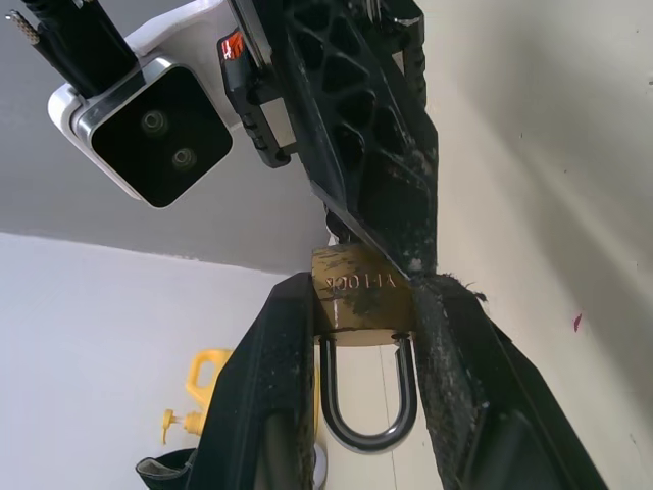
Q: For the log: distance between the surface at column 646, row 284 and the brass padlock at pixel column 363, row 299, in mm? Tell me briefly.
A: Close to 109 mm.
Q: Say the depth of the surface at column 205, row 257. Give it in mm. Tell me briefly.
A: Maybe 912 mm.
Q: Tell me the distance from the viewpoint to the brass padlock at pixel column 363, row 299. Give it in mm. Tell me briefly.
A: Roughly 87 mm.
Q: Calculate the distance from the surface at column 214, row 49 to the surface at column 302, row 451. Give it in mm. Tell me briefly.
A: 138 mm or so.
Q: How far apart, point to point, are the surface at column 367, row 334 and the surface at column 337, row 265, in mm? Tell me briefly.
A: roughly 17 mm
Q: the depth at the surface at column 367, row 334, in mm? Tell me briefly.
A: Depth: 90 mm.
